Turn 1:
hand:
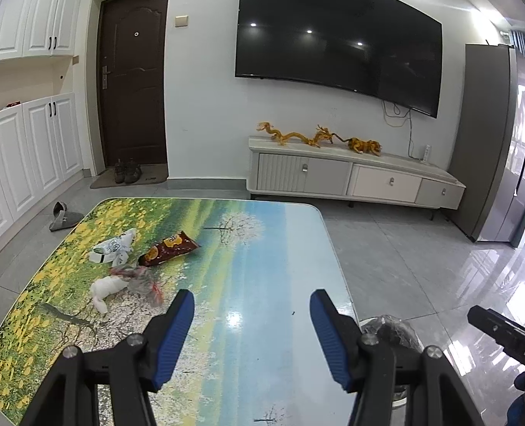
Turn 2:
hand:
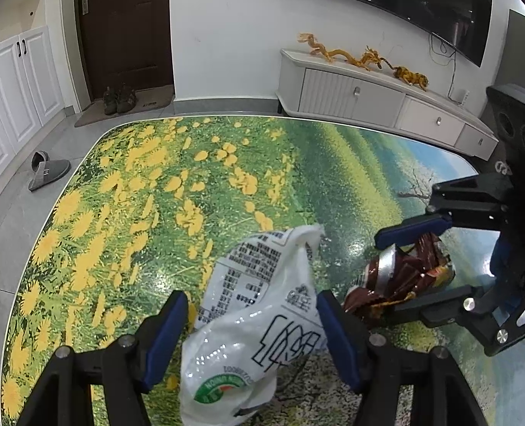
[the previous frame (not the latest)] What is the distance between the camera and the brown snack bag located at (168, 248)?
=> Its depth is about 36.6 centimeters.
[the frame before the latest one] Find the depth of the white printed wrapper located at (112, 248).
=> Depth: 32.7 centimeters.
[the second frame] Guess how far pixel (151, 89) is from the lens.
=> It's roughly 160.9 centimeters from the lens.
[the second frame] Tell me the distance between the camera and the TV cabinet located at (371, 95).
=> I'd estimate 99.3 centimeters.
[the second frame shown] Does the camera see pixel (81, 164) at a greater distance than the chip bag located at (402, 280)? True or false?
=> true
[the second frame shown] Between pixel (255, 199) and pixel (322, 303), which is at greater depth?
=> Pixel (255, 199) sits farther back.
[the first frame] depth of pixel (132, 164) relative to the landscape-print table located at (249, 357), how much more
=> 159.7 centimeters, approximately.
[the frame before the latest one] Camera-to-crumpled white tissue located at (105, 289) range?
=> Estimated at 27.4 centimeters.
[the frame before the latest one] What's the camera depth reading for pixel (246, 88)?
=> Estimated at 139.6 centimeters.
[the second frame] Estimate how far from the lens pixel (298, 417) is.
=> Somewhere near 8.3 centimeters.
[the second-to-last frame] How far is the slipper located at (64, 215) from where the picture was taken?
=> It's about 117.8 centimeters away.
